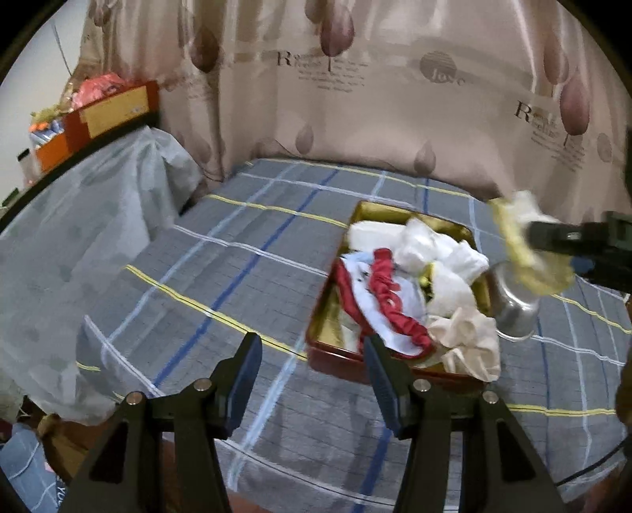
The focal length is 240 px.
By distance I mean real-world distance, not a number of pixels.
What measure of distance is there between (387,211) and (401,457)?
30.5cm

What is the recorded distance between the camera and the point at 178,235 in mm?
357

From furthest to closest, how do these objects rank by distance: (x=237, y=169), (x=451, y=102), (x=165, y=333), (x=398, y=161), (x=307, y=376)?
(x=237, y=169) → (x=398, y=161) → (x=451, y=102) → (x=165, y=333) → (x=307, y=376)

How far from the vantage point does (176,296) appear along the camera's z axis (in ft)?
0.876

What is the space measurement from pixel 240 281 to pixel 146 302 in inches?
5.18

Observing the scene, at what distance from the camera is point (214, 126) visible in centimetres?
48.9

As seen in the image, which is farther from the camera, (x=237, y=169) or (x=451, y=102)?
(x=237, y=169)

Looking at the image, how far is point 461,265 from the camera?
9.49 inches

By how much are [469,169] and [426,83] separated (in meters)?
0.214

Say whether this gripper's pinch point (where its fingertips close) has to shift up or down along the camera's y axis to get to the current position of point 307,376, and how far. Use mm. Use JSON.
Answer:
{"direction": "down", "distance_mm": 60}

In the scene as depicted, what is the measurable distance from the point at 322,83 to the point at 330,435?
59.5 cm

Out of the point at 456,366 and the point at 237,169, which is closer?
the point at 456,366

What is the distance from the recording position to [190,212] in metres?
0.406

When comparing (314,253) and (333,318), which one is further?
(314,253)

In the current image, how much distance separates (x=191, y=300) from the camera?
0.263 m

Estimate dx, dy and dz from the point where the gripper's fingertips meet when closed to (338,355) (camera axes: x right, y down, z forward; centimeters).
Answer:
(2.2, 3.0, 5.0)

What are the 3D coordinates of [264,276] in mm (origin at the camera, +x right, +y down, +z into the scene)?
(-57, 6, 292)

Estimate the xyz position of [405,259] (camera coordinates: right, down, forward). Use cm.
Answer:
(9.4, -1.3, 22.7)

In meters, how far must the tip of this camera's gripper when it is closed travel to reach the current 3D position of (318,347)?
0.059

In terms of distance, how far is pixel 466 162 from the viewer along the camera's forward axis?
0.417 metres

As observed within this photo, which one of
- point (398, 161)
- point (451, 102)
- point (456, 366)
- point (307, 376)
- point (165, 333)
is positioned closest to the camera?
point (456, 366)

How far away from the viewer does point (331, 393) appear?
0.193m

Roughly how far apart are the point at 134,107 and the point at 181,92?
0.167m

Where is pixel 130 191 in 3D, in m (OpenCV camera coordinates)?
(-0.564, -0.253, 0.574)

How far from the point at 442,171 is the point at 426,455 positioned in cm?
56.4

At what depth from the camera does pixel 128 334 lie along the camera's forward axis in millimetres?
221

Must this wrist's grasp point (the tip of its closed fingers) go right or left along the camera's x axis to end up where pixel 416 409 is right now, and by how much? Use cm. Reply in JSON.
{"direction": "right", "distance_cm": 3.6}
